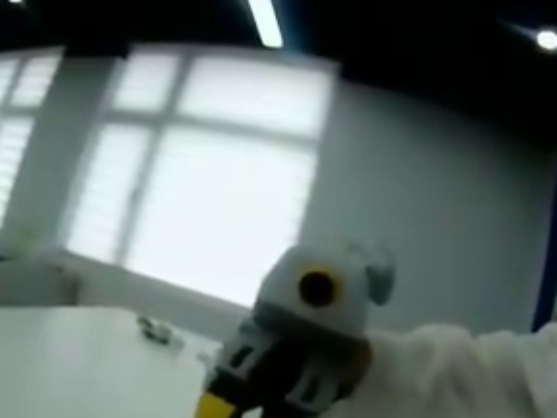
### How far away does the surface at (382,361) sit from the point where this was shot?
~0.31 m

### Camera distance of the surface at (428,141)?
~2.53 m

### camera to the surface at (191,43) distance pls
~2.93 m

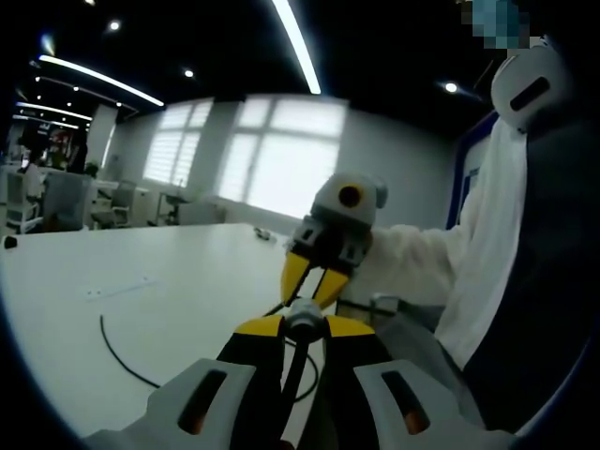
### How far away does the gland at (302,319) sit from the point where this was shot?
~0.10 m

### Camera distance of the surface at (431,245)?
~0.29 m

### camera to the surface at (157,172) distance pls
~3.11 m

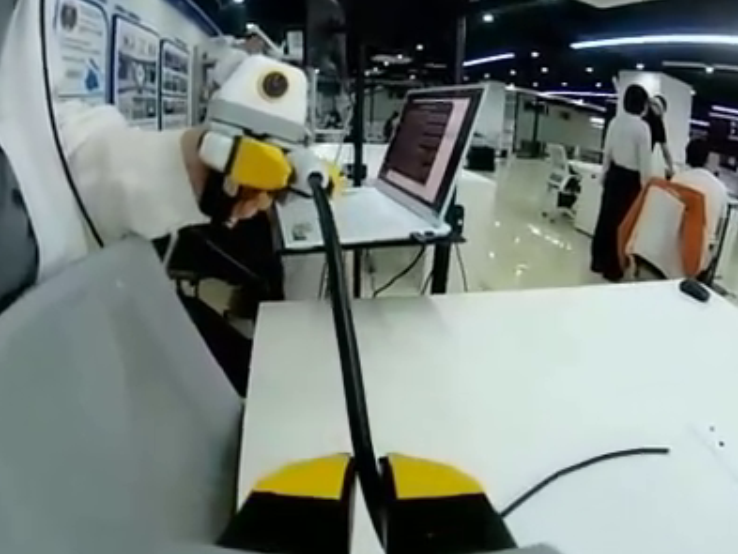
### How far away does the open laptop at (425,143) sit from the point where this was shot?
~0.71 m

### Camera distance of the surface at (168,288)?
~0.38 m

### camera to the surface at (224,30) distance pls
~3.91 m

